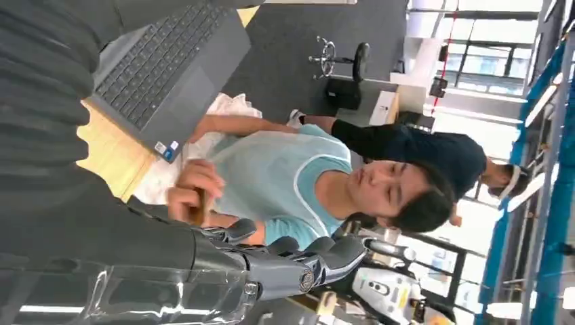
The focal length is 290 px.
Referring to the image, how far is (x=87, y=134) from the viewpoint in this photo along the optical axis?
450 mm

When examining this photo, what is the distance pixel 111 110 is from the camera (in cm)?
46.8

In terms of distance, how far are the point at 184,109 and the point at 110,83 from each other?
0.510 ft

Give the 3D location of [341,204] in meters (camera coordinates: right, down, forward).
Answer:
(0.140, 0.105, 0.768)

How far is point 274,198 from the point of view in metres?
0.815

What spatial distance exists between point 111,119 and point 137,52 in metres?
0.120

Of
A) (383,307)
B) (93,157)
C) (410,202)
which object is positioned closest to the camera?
(93,157)

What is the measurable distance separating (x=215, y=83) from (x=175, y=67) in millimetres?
109

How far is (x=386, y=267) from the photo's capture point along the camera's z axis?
1.834m

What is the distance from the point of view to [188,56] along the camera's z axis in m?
0.572

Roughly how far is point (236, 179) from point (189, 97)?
327 mm

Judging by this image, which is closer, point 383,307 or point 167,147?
point 167,147

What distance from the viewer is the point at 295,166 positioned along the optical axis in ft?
2.662

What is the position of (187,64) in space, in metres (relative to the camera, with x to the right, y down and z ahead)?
(-0.197, -0.197, 0.575)

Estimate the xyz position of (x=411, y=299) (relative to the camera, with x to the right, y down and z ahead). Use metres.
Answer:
(0.738, 0.804, 1.734)

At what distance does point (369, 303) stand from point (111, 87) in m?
1.819

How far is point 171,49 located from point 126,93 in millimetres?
121

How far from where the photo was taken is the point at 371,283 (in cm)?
181.6

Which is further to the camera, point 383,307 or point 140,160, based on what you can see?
point 383,307

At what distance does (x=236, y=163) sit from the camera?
0.871 meters

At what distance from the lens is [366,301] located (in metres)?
1.792

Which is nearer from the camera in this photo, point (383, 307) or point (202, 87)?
point (202, 87)

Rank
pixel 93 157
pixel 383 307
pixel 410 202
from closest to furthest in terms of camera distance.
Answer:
pixel 93 157
pixel 410 202
pixel 383 307
